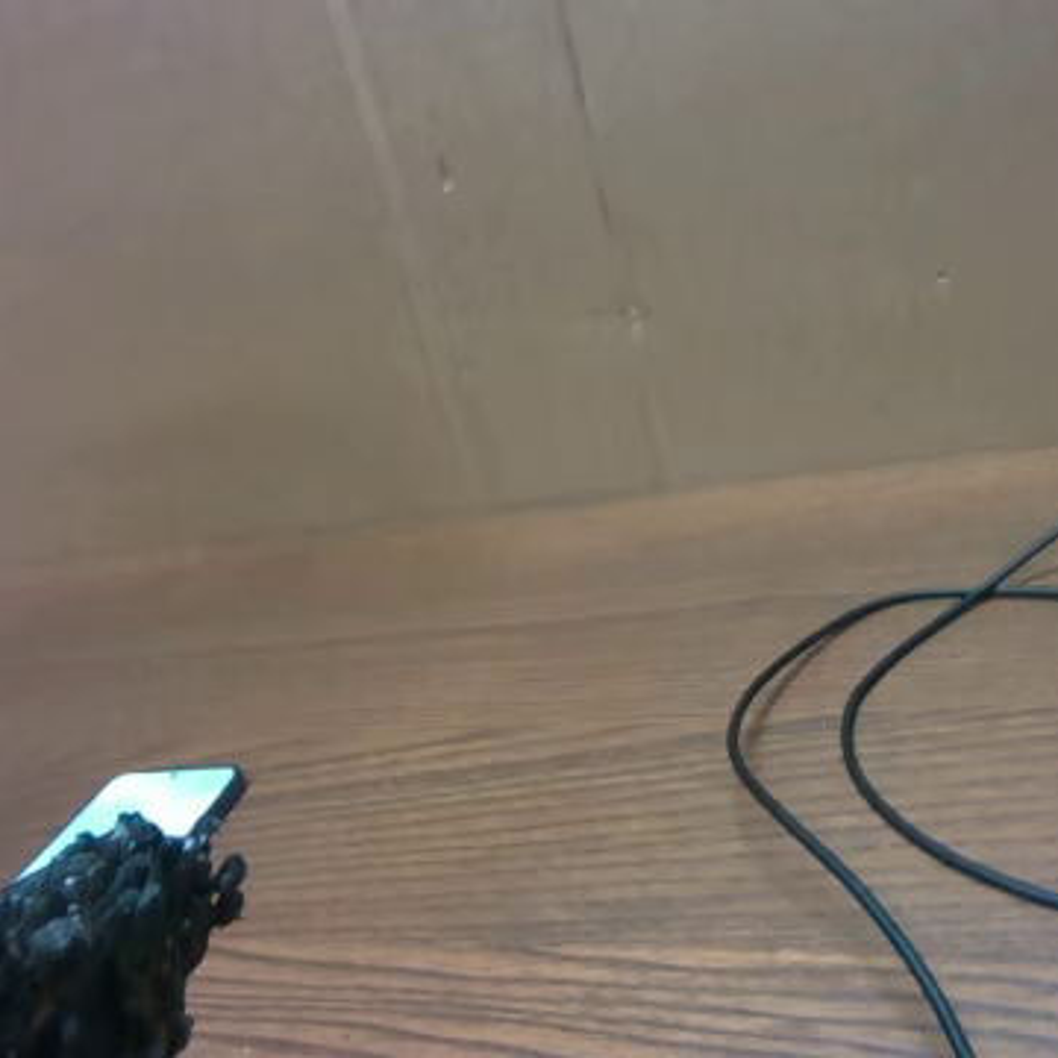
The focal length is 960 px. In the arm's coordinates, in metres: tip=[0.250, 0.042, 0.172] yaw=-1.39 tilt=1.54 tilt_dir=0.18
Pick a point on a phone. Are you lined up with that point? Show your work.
Phone: pixel (186, 797)
Spot straight below the gripper: below the picture
Offset right in the picture ≈ -0.262 m
Offset up in the picture ≈ 0.260 m
Picture right, in the arm's axes = (cos(yaw), sin(yaw)) = (cos(-1.39), sin(-1.39)) = (0.180, -0.984)
Picture up, in the arm's axes = (-sin(yaw), cos(yaw)) = (0.984, 0.180)
Move = offset right * picture right + offset up * picture up = -0.262 * (0.180, -0.984) + 0.260 * (0.984, 0.180) = (0.209, 0.305) m
Target = tip + move = (0.250, 0.042) + (0.209, 0.305) = (0.459, 0.347) m
Length of the move = sqrt(0.209^2 + 0.305^2) = 0.370 m
Lined up (within 0.02 m)? 0.370 >= 0.02, so no
